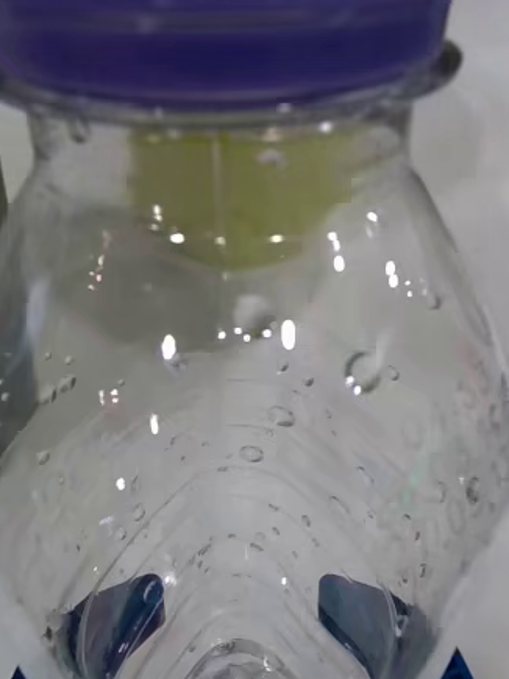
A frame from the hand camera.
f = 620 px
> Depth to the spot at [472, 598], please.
Around 35.3 centimetres.
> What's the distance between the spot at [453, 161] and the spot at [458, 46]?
Estimated: 18.1 centimetres.
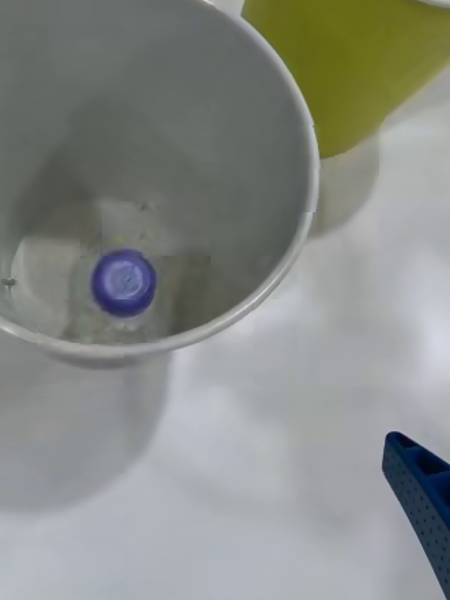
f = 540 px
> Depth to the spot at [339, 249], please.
Around 52.5 centimetres.
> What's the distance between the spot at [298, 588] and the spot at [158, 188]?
Estimated: 34.8 centimetres.
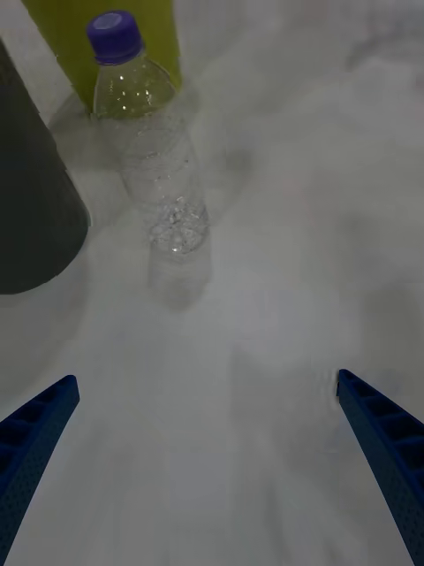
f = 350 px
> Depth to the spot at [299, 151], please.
Around 41.5 centimetres.
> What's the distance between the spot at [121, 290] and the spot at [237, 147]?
Estimated: 23.1 centimetres.
